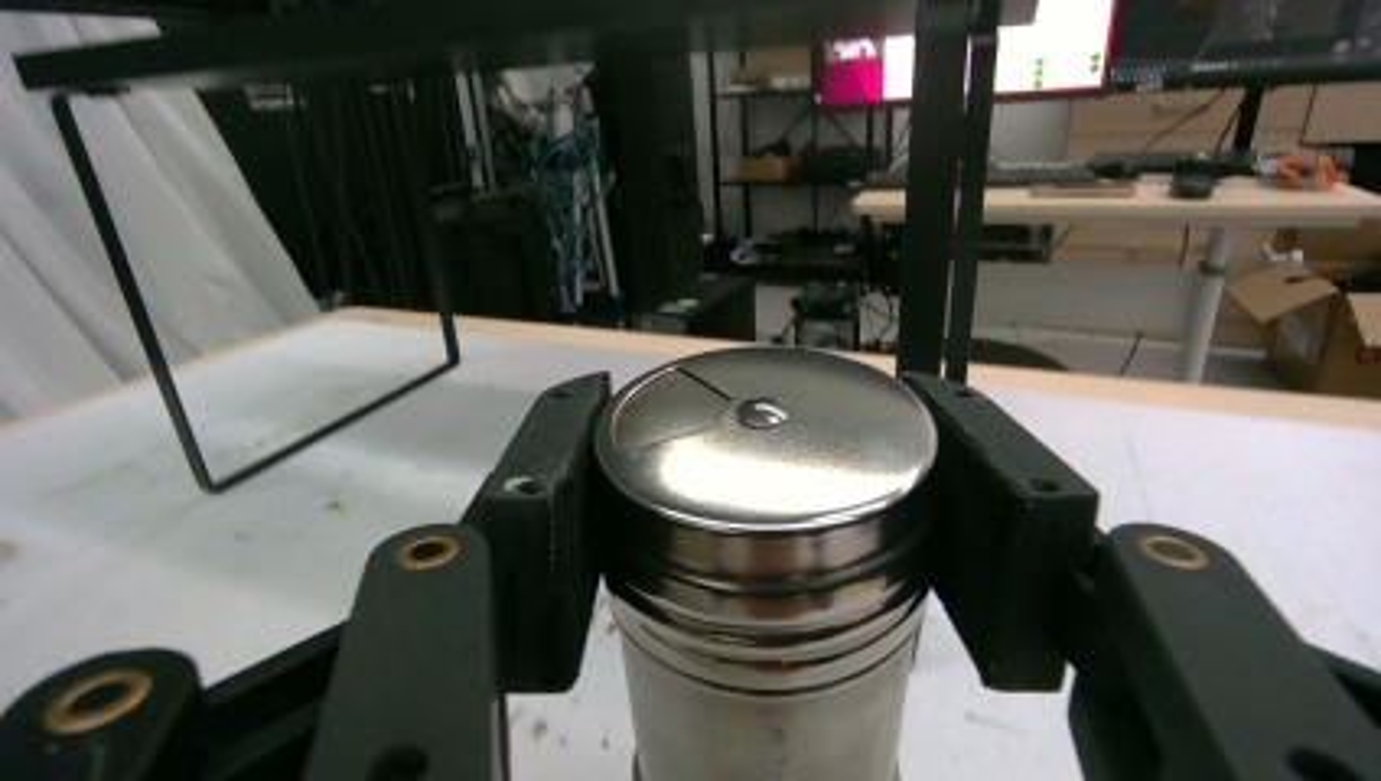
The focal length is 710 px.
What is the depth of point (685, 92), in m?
2.508
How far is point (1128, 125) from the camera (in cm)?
205.1
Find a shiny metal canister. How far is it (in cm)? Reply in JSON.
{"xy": [763, 447], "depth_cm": 8.3}
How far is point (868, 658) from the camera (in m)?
0.079
